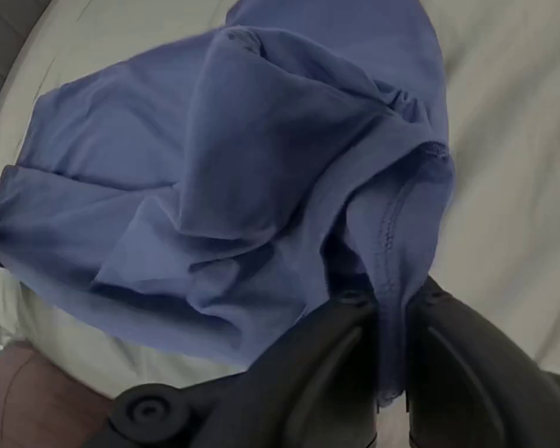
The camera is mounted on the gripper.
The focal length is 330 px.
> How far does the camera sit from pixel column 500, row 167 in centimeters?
16.9 centimetres
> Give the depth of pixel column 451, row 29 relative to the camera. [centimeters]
20.0 centimetres
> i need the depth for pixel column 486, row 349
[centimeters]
6.3 centimetres
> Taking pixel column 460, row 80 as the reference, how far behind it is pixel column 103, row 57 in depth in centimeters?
24.5 centimetres
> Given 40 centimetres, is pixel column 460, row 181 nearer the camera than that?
Yes
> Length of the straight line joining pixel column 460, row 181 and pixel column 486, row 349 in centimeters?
14.4 centimetres
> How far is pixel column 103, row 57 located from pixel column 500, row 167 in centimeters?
53.2 centimetres
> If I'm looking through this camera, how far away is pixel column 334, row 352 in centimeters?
7.8 centimetres
